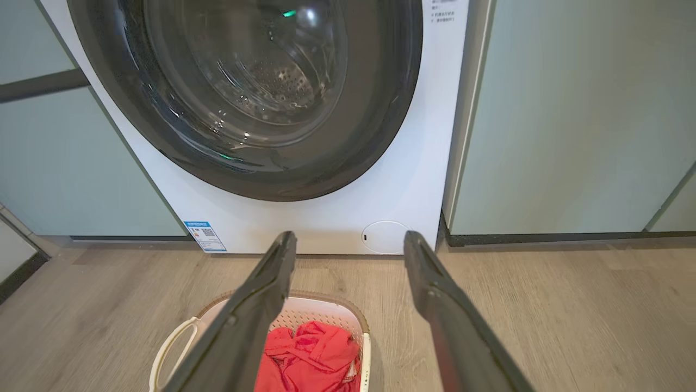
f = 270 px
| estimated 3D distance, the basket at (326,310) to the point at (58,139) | 64.5 cm. |
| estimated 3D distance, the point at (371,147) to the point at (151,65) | 36.7 cm. |
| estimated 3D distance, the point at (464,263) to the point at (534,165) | 27.7 cm. |
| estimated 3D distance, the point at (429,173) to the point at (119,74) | 52.5 cm. |
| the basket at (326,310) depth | 44.9 cm. |
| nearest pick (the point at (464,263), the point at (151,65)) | The point at (151,65). |
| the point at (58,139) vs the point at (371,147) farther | The point at (58,139). |
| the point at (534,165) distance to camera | 47.4 cm. |
